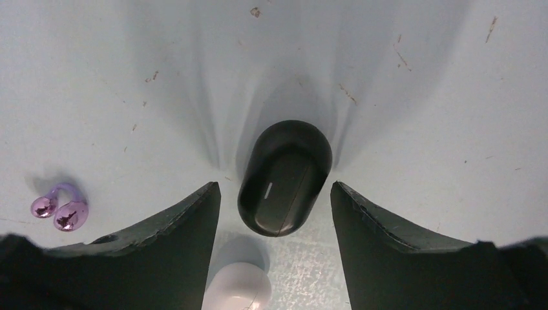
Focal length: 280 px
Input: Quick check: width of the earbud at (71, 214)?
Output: About 2.7 cm
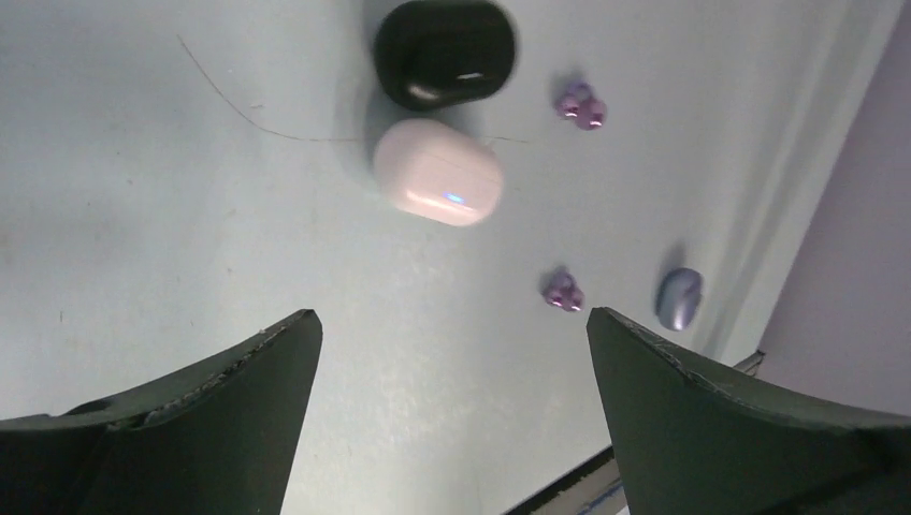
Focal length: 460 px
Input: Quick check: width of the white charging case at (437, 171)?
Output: About 3.8 cm
